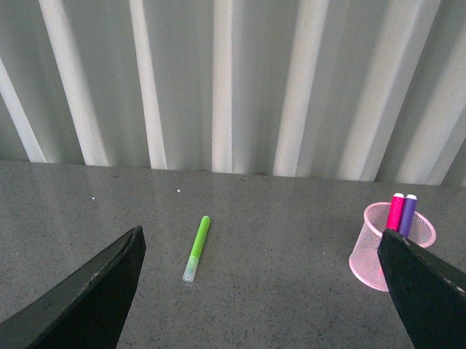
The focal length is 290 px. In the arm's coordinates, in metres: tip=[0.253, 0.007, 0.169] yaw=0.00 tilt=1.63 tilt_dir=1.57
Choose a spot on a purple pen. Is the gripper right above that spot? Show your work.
Purple pen: pixel (410, 200)
Going straight down, the gripper lands: below the image
Offset right in the image ~ 0.226 m
Offset up in the image ~ 0.239 m
Image right, in the arm's axes = (cos(yaw), sin(yaw)) = (cos(0.00), sin(0.00)) = (1.000, 0.000)
Image up, in the arm's axes = (-sin(yaw), cos(yaw)) = (0.000, 1.000)
Move = offset right * image right + offset up * image up = 0.226 * (1.000, 0.000) + 0.239 * (0.000, 1.000) = (0.226, 0.239) m
Target = tip + move = (0.253, 0.007) + (0.226, 0.239) = (0.479, 0.246) m
Length of the move = sqrt(0.226**2 + 0.239**2) = 0.329 m
Lined up (within 0.02 m)? 0.329 >= 0.02, so no
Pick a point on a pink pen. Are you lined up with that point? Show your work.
Pink pen: pixel (395, 212)
Going straight down, the gripper lands: below the image
Offset right in the image ~ 0.212 m
Offset up in the image ~ 0.239 m
Image right, in the arm's axes = (cos(yaw), sin(yaw)) = (cos(0.00), sin(0.00)) = (1.000, 0.000)
Image up, in the arm's axes = (-sin(yaw), cos(yaw)) = (0.000, 1.000)
Move = offset right * image right + offset up * image up = 0.212 * (1.000, 0.000) + 0.239 * (0.000, 1.000) = (0.212, 0.239) m
Target = tip + move = (0.253, 0.007) + (0.212, 0.239) = (0.465, 0.246) m
Length of the move = sqrt(0.212**2 + 0.239**2) = 0.319 m
Lined up (within 0.02 m)? 0.319 >= 0.02, so no
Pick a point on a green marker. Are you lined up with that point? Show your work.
Green marker: pixel (190, 272)
Going straight down, the gripper lands: below the image
Offset right in the image ~ -0.063 m
Offset up in the image ~ 0.239 m
Image right, in the arm's axes = (cos(yaw), sin(yaw)) = (cos(0.00), sin(0.00)) = (1.000, 0.000)
Image up, in the arm's axes = (-sin(yaw), cos(yaw)) = (0.000, 1.000)
Move = offset right * image right + offset up * image up = -0.063 * (1.000, 0.000) + 0.239 * (0.000, 1.000) = (-0.063, 0.239) m
Target = tip + move = (0.253, 0.007) + (-0.063, 0.239) = (0.190, 0.246) m
Length of the move = sqrt((-0.063)**2 + 0.239**2) = 0.247 m
Lined up (within 0.02 m)? 0.247 >= 0.02, so no
